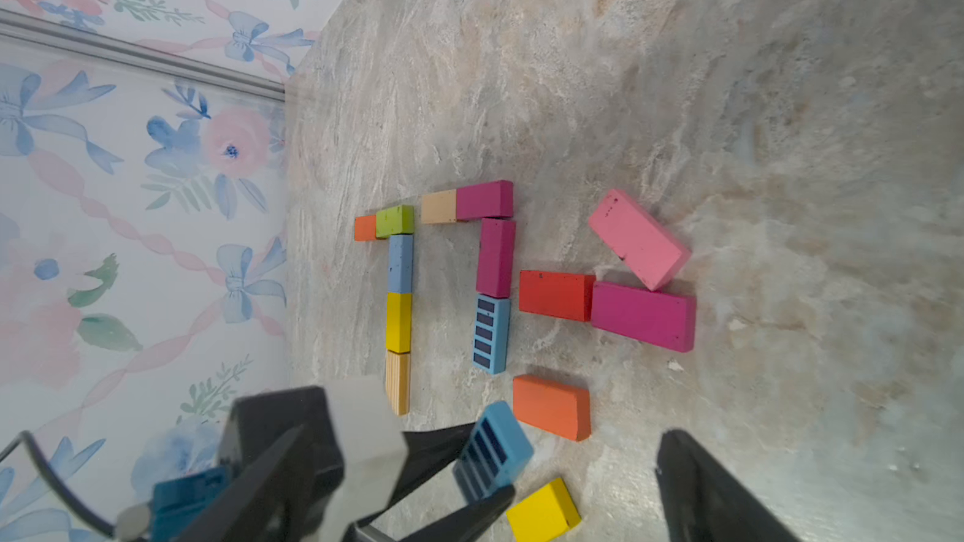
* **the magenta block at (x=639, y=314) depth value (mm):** 253
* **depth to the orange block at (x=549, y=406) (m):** 0.299
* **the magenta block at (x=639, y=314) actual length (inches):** 2.5
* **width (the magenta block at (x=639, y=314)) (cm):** 2.8
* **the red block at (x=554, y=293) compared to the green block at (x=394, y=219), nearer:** red block
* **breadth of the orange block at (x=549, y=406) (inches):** 1.4
